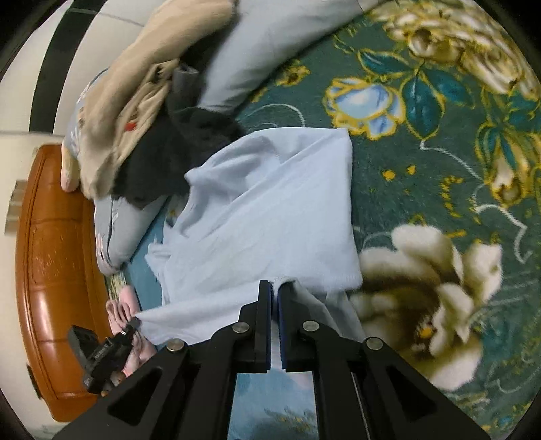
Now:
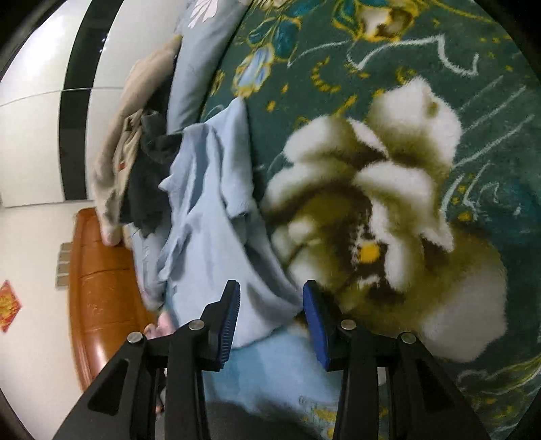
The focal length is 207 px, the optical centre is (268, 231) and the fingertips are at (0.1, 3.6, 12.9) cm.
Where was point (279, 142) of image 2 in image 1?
[388, 221]
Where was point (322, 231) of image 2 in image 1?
[401, 311]
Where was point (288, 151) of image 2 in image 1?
[396, 236]
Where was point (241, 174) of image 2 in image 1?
[348, 232]
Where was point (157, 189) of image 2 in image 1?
[174, 171]
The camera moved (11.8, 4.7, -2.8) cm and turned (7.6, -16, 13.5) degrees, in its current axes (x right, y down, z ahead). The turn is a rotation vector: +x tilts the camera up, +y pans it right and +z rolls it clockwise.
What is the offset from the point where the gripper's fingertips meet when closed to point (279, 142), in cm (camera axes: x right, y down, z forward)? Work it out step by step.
In image 1: (388, 221)
Lens distortion: too large to triangulate
Depth ≈ 14.0 cm
Right of the camera ≈ 0.8 cm
Down from the camera ≈ -6.4 cm
Offset = (right, down, depth) - fingertips = (0.8, -6.4, 14.0) - (0.1, 3.6, 12.9) = (0.7, -10.0, 1.1) cm
Between the fingers? no
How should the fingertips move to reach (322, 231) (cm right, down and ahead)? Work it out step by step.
In image 1: (401, 311)
Lens distortion: too large to triangulate
Depth ≈ 11.5 cm
Right of the camera = (x - centre x) × depth / focal length = (322 - 268) × 11.5 / 207 = 3.0 cm
Down from the camera = (y - centre y) × depth / focal length = (231 - 231) × 11.5 / 207 = 0.0 cm
Offset = (right, down, depth) - fingertips = (3.0, 0.0, 11.5) - (0.1, 3.6, 12.9) = (2.9, -3.6, -1.4) cm
Between the fingers? no
